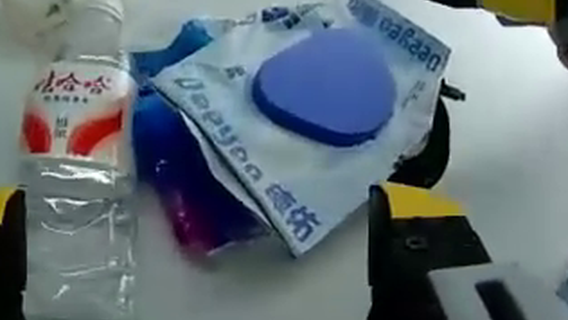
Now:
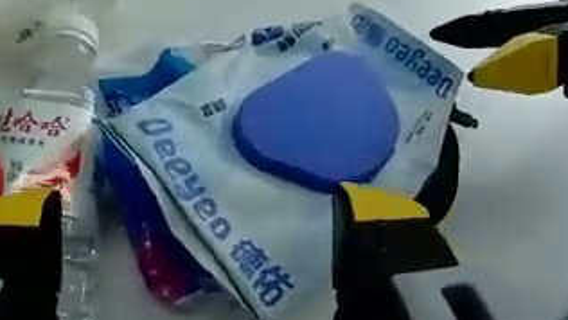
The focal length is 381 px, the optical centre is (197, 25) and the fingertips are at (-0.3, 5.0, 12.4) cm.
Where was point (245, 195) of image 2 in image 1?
[270, 146]
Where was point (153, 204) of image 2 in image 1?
[195, 150]
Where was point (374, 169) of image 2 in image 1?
[377, 128]
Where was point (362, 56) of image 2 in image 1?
[359, 33]
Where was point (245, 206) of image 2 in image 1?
[271, 156]
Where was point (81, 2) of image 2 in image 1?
out of view
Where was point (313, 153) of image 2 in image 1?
[325, 112]
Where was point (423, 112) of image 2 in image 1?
[416, 82]
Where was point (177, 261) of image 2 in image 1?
[205, 215]
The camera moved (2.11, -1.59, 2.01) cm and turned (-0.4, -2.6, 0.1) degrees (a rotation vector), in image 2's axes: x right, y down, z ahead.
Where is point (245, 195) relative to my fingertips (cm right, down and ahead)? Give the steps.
In image 1: (270, 146)
Lens distortion: too large to triangulate
Depth ≈ 14.3 cm
Right of the camera ≈ 2.0 cm
Down from the camera ≈ 6.9 cm
From the fingertips = (right, down, depth) − fingertips = (2.0, 6.9, 14.3) − (-0.3, 5.0, 12.4) = (2.3, 1.9, 1.9) cm
Between the fingers? no
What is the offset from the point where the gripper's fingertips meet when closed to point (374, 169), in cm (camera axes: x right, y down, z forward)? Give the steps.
In image 1: (377, 128)
Lens distortion: too large to triangulate
Depth ≈ 16.1 cm
Right of the camera ≈ 8.7 cm
Down from the camera ≈ 7.0 cm
From the fingertips = (right, down, depth) − fingertips = (8.7, 7.0, 16.1) − (-0.3, 5.0, 12.4) = (9.0, 2.0, 3.7) cm
Between the fingers? no
